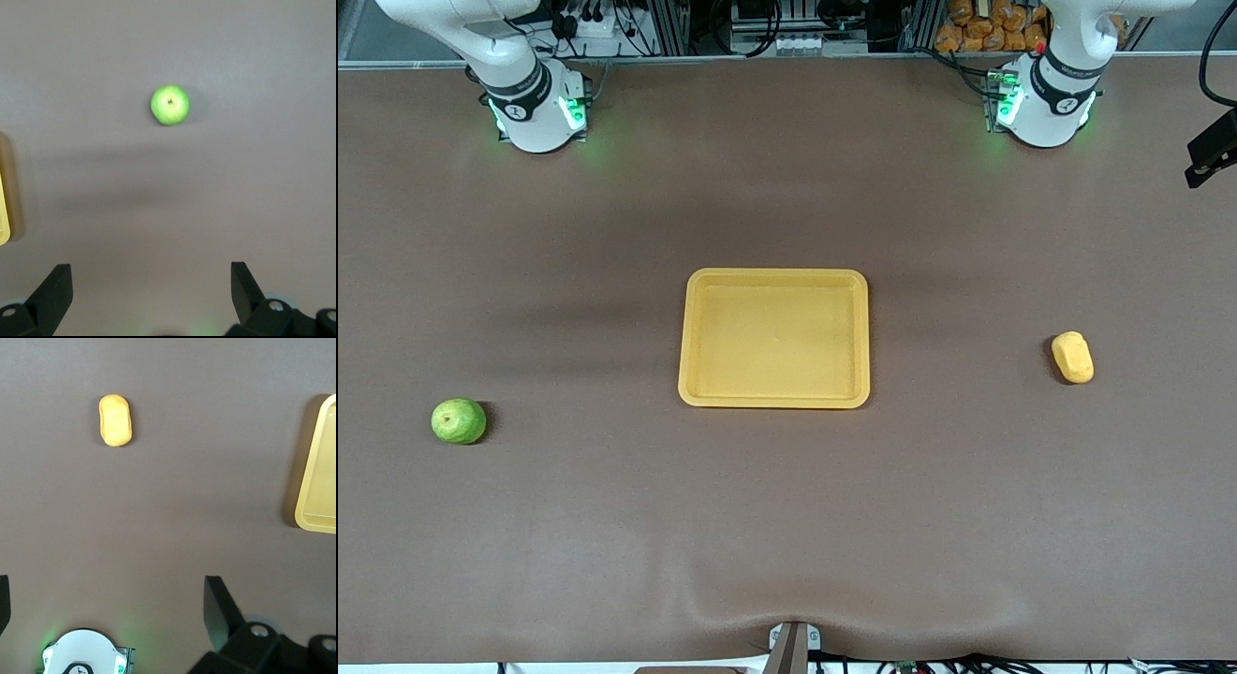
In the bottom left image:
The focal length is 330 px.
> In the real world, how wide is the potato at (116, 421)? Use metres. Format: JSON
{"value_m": 0.058}
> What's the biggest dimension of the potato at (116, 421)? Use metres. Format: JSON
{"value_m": 0.094}
